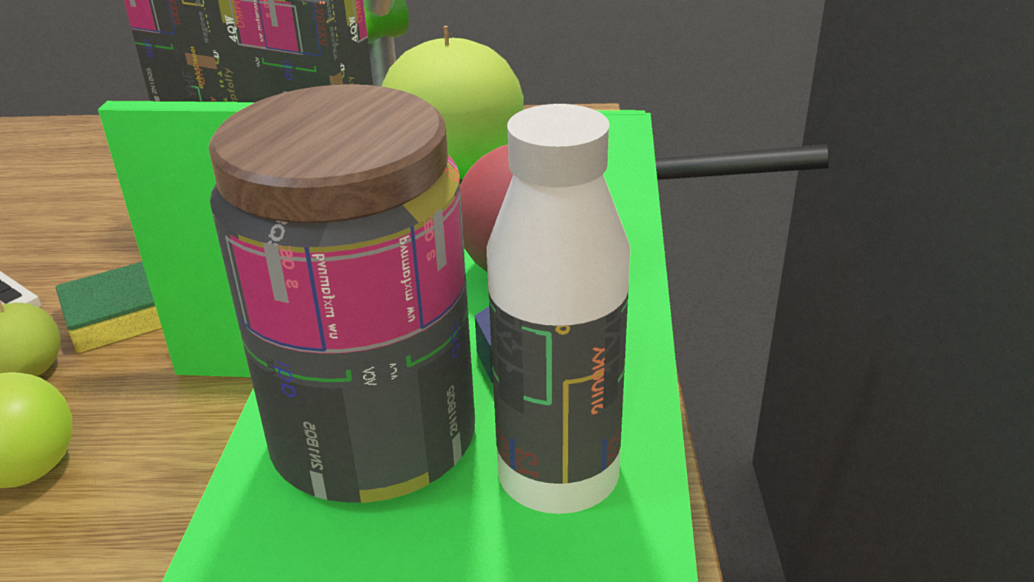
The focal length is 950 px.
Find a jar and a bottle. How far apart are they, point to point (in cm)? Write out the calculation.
Jar: pixel (348, 286), depth ≈ 28.6 cm
Bottle: pixel (558, 313), depth ≈ 29.0 cm
Difference across the image ≈ 6.4 cm
Depth difference = 29.0 - 28.6 = 0.4 cm
Straight-line distance = √(difference across the image² + depth difference²) = √(6.4² + 0.4²) = 6.4 cm
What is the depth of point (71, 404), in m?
0.766
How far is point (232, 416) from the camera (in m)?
0.749
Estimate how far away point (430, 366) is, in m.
0.318
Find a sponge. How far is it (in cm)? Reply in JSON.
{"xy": [108, 307], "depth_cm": 82.4}
